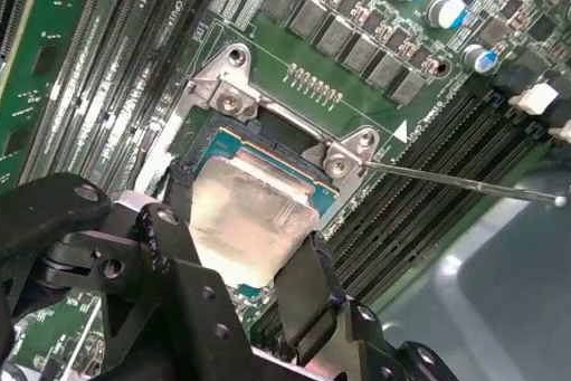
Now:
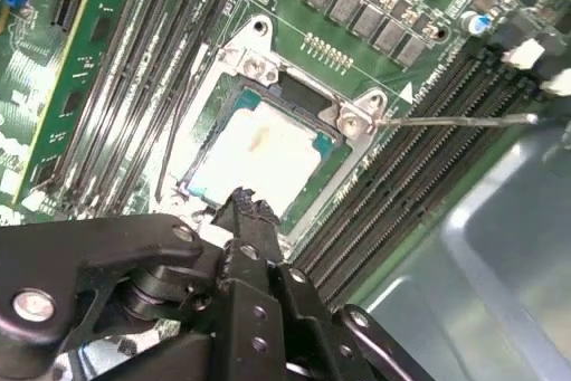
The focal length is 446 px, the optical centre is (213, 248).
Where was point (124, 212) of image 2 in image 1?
hidden
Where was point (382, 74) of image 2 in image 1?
[375, 110]
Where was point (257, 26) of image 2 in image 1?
[233, 54]
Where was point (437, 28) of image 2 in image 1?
[437, 62]
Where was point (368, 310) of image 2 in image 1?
hidden
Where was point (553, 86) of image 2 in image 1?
[564, 133]
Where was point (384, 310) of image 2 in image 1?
hidden
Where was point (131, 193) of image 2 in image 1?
hidden
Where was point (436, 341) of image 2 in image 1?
out of view
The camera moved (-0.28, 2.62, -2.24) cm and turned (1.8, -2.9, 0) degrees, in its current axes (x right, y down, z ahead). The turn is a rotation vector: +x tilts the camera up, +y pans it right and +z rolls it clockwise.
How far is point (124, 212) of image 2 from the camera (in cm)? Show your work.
In image 1: hidden, so can't triangulate
Depth: about 21.7 cm
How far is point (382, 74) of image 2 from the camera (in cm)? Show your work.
In image 1: (375, 110)
Lens distortion: small
Corrected for the turn = (375, 110) rotated by (-1.8, 2.9, 0) degrees = (399, 123)
Shift in y = 123 - 74 = 49 px
Pixels from centre = 123 - 248 = -125 px
Depth = (focal length * move down - pixels from centre * move ahead) / shift = (446 * 2.62 - (-125) * (-2.24)) / 49 = (1168.52 - 280) / 49 = 888.52 / 49 = 18.1 cm
